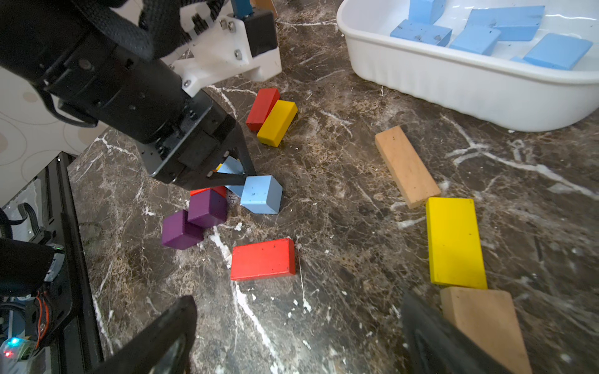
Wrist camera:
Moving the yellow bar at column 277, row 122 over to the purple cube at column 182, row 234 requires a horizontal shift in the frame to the left.
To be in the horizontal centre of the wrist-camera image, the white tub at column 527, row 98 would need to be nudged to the left.
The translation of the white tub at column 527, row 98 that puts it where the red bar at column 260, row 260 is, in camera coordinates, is 20 centimeters left, 12 centimeters down and 4 centimeters forward.
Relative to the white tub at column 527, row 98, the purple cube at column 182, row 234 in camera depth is farther.
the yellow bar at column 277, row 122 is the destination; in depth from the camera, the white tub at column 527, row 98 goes farther
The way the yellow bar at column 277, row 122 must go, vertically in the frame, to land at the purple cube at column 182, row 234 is down.
